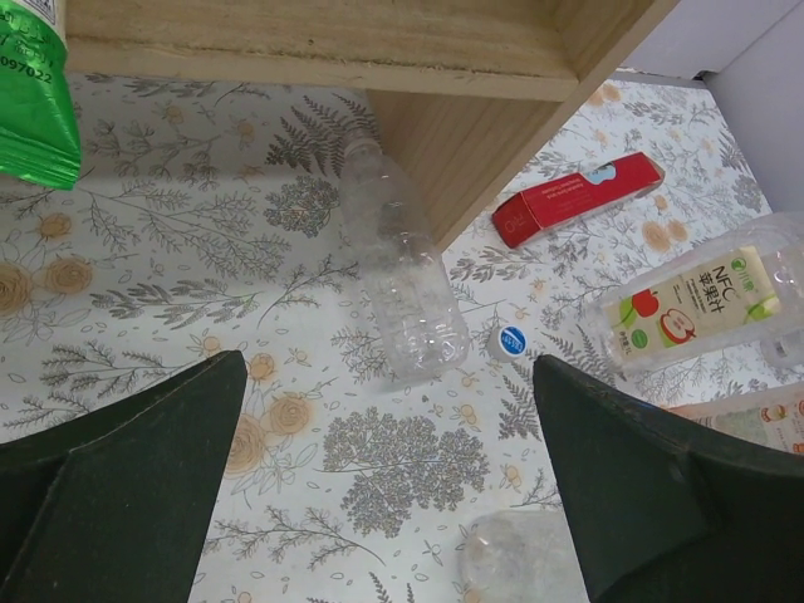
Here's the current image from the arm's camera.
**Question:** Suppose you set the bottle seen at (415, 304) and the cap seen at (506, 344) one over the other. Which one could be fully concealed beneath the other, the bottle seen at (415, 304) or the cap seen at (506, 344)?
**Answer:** the cap

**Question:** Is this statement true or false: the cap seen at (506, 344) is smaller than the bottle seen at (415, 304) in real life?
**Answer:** true

